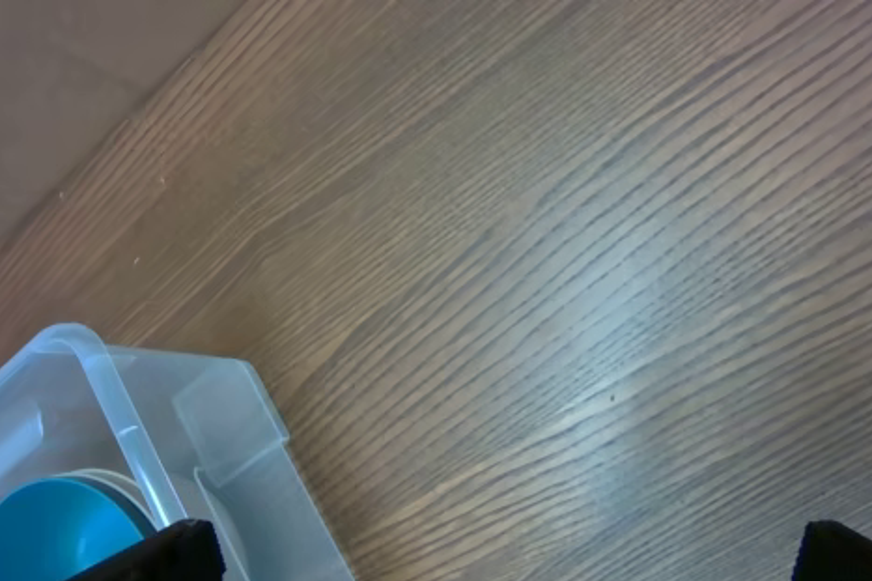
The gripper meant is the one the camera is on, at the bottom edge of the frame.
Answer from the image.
How far must you still advance to be level with the container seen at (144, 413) (centimeters)? Answer: 19.3
Camera view: the container left or right of the gripper? Answer: left
